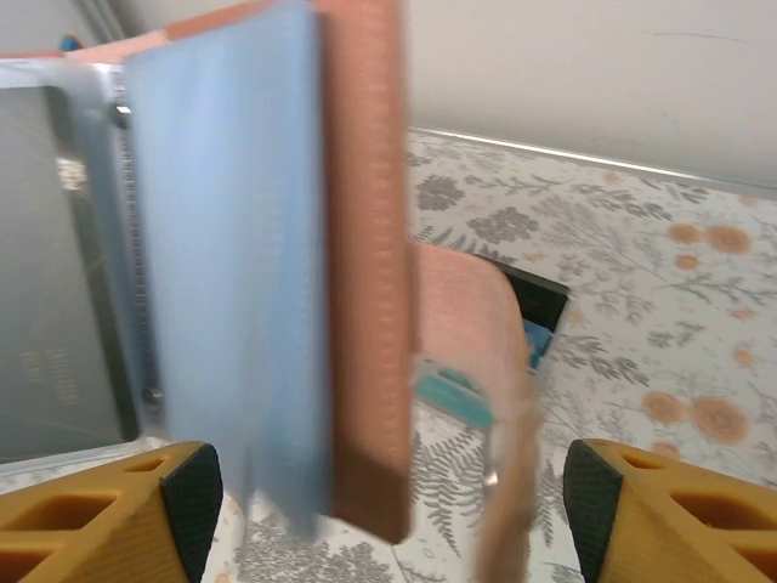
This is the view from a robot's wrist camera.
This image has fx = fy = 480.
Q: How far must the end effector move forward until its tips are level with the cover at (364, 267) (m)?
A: 0.005
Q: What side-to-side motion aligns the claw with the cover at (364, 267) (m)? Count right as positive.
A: -0.005
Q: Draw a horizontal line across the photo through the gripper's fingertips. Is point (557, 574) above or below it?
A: below
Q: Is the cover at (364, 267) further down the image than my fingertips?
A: no
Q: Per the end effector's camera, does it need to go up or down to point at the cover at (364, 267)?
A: up
